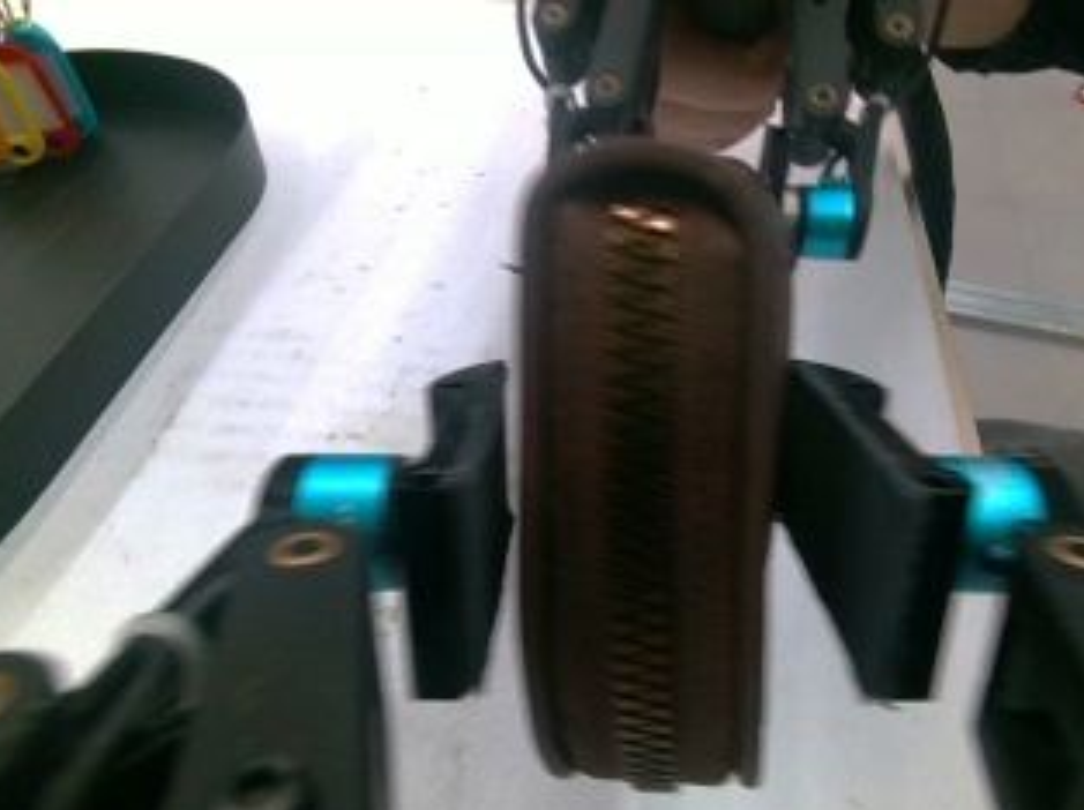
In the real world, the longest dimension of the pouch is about 8.2cm.
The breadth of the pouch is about 3.1cm.
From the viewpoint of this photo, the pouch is 8.8cm away.
